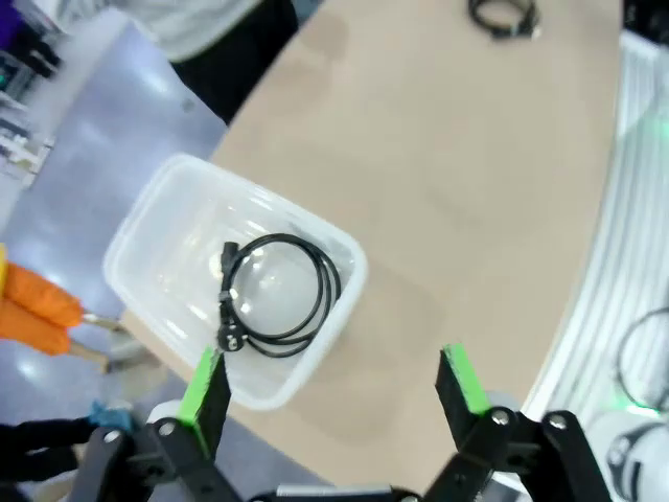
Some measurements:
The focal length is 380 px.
camera range to point <187, 322>: 50 centimetres
measured distance point <212, 71> to point <217, 24>: 14 centimetres
viewer distance to point <212, 71>: 76 centimetres
point <122, 343> range from camera: 153 centimetres
